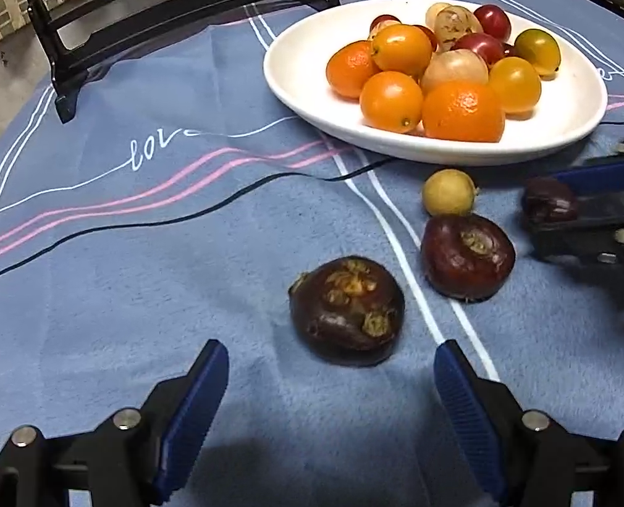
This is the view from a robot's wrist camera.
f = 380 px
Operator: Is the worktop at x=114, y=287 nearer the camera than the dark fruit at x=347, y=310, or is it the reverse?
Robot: the dark fruit
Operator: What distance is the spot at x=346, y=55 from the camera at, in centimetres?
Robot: 22.5 centimetres
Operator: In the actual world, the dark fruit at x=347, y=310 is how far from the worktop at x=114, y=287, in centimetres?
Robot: 12.7 centimetres
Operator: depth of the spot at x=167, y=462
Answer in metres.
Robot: 0.068 metres
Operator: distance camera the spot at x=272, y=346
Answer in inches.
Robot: 6.0 inches
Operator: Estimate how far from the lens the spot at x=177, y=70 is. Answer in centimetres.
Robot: 33.8 centimetres
